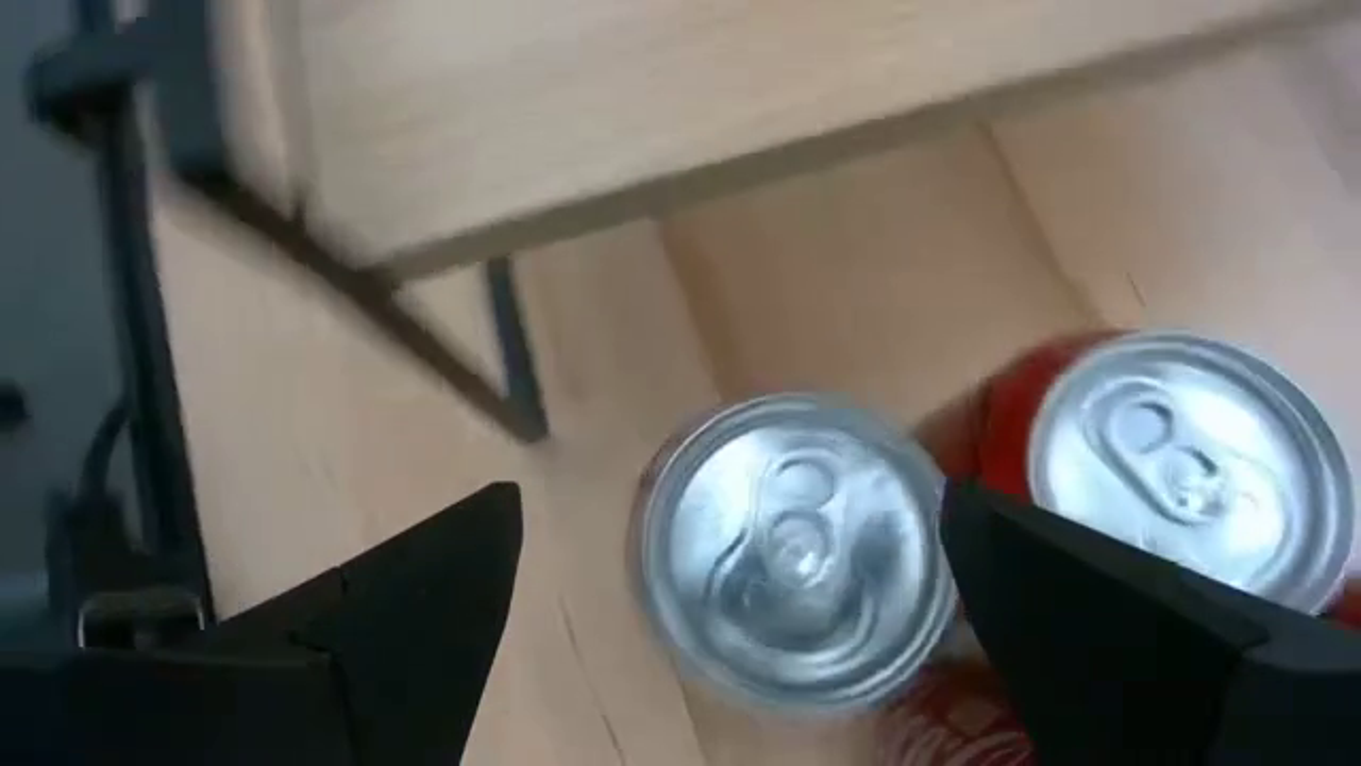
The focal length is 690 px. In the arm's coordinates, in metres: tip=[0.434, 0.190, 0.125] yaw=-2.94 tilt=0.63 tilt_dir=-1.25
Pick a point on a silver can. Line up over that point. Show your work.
Silver can: pixel (796, 586)
Spot straight below the gripper: (739, 510)
Offset right in the image ≈ 0.011 m
Offset up in the image ≈ -0.013 m
Image right, in the arm's axes = (cos(yaw), sin(yaw)) = (cos(-2.94), sin(-2.94)) = (-0.980, -0.200)
Image up, in the arm's axes = (-sin(yaw), cos(yaw)) = (0.200, -0.980)
Move = offset right × image right + offset up × image up = 0.011 × (-0.980, -0.200) + (-0.013) × (0.200, -0.980) = (-0.013, 0.011) m
Target = tip + move = (0.434, 0.190) + (-0.013, 0.011) = (0.421, 0.201) m
Length of the move = √((-0.013)² + 0.011²) = 0.017 m
Lined up to begin with (within 0.02 m)? 0.017 < 0.02, so yes
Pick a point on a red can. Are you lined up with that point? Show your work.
Red can: pixel (947, 726)
Spot straight below the gripper: (739, 510)
Offset right in the image ≈ 0.054 m
Offset up in the image ≈ -0.050 m
Image right, in the arm's axes = (cos(yaw), sin(yaw)) = (cos(-2.94), sin(-2.94)) = (-0.980, -0.200)
Image up, in the arm's axes = (-sin(yaw), cos(yaw)) = (0.200, -0.980)
Move = offset right × image right + offset up × image up = 0.054 × (-0.980, -0.200) + (-0.050) × (0.200, -0.980) = (-0.063, 0.038) m
Target = tip + move = (0.434, 0.190) + (-0.063, 0.038) = (0.371, 0.228) m
Length of the move = √((-0.063)² + 0.038²) = 0.074 m
Lined up (within 0.02 m)? 0.074 ≥ 0.02, so no
